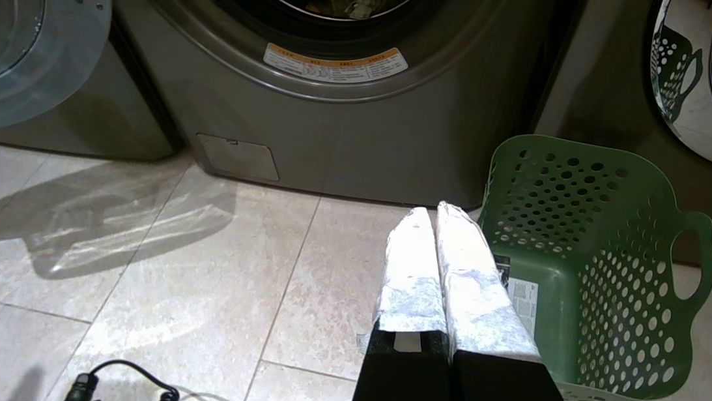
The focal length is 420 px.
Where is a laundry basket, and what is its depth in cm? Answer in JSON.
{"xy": [599, 261], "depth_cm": 80.0}
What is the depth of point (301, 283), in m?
0.866
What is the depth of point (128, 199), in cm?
96.3
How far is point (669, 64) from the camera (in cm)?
55.2
